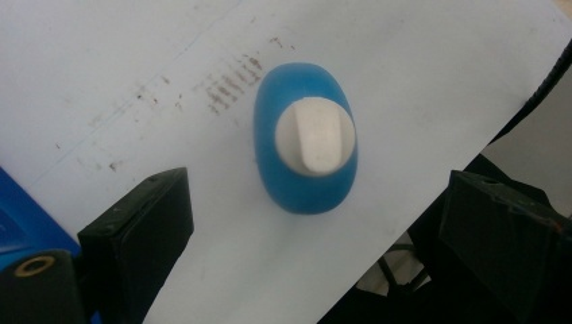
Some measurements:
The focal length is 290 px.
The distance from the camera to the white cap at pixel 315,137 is 11cm.
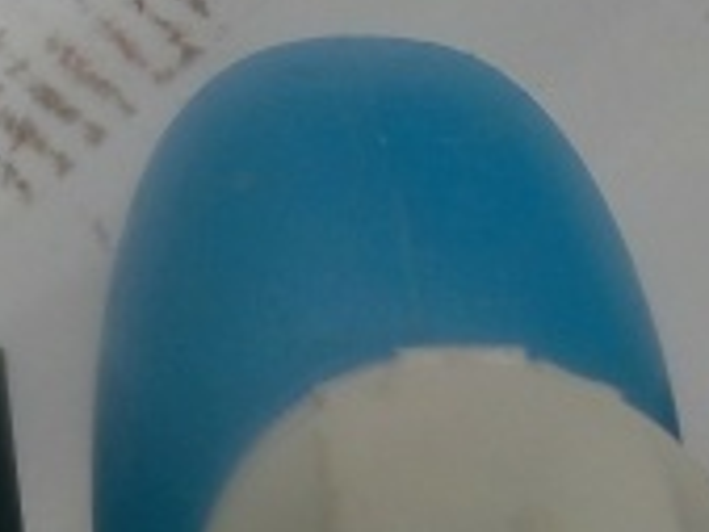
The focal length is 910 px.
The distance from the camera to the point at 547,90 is 25cm.
